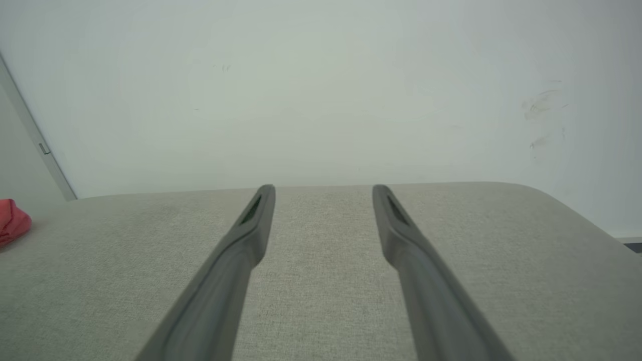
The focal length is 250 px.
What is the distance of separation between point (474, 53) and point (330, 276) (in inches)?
22.60

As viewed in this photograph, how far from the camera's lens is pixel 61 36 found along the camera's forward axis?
59.7 centimetres

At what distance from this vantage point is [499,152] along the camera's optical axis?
24.11 inches

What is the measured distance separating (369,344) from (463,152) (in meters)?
0.562

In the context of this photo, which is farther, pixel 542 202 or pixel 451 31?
pixel 451 31

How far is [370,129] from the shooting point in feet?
2.035

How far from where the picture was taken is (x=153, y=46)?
1.945 feet

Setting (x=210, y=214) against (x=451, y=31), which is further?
(x=451, y=31)

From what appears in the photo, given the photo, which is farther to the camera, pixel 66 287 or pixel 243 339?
pixel 66 287

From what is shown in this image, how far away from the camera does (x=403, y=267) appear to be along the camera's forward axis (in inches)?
3.03

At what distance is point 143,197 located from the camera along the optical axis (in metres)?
0.551

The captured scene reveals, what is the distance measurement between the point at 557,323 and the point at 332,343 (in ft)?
0.685

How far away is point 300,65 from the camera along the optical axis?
0.579 meters

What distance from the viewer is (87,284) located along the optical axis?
0.295 metres

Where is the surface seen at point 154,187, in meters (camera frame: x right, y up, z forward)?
(-0.526, -0.029, 0.761)

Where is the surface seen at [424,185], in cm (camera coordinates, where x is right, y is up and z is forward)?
(20.5, -1.3, 48.6)

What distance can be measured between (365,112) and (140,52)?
59.2 centimetres

